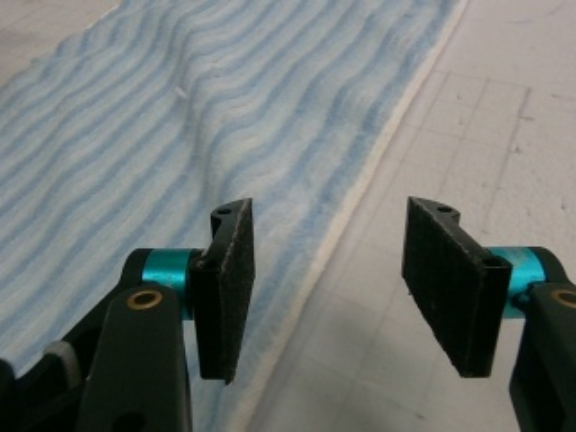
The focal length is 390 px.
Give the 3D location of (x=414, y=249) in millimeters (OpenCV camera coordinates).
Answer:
(31, 8, 97)

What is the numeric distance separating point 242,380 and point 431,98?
15.9cm

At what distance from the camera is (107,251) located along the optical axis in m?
0.164

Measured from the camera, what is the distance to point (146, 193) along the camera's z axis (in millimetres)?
181

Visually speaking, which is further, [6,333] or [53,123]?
[53,123]

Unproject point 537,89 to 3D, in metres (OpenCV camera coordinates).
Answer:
(0.123, -0.063, 0.191)

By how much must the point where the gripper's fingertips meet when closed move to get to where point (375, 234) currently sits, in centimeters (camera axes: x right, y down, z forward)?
(2.5, 0.1, 3.9)

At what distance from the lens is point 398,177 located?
168 millimetres

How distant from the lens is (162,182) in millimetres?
184

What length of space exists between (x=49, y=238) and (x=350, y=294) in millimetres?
134

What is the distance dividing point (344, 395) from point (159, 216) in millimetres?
106

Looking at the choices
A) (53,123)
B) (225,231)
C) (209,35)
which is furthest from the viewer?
(209,35)

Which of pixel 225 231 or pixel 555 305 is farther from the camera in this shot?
pixel 225 231

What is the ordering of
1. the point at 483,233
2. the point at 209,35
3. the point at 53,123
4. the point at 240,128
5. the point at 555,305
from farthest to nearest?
the point at 209,35 → the point at 53,123 → the point at 240,128 → the point at 483,233 → the point at 555,305

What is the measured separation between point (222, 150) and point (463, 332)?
0.145m

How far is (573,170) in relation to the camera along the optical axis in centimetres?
15.8

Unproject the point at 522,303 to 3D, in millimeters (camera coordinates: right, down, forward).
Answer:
(44, 16, 73)

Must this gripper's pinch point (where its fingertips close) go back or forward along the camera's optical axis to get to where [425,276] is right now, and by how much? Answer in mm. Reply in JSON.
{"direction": "back", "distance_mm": 22}

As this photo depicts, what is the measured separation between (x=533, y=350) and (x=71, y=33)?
0.359 metres

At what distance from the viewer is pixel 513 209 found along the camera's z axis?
0.150 meters

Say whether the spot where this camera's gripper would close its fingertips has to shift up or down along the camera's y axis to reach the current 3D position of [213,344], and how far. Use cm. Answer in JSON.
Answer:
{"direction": "down", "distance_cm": 1.8}

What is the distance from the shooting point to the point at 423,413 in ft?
0.369

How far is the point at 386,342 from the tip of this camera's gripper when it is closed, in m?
0.044

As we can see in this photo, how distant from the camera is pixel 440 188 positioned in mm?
161

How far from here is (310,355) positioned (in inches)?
5.00

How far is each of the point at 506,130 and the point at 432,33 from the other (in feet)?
0.301

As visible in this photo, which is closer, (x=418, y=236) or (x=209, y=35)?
(x=418, y=236)
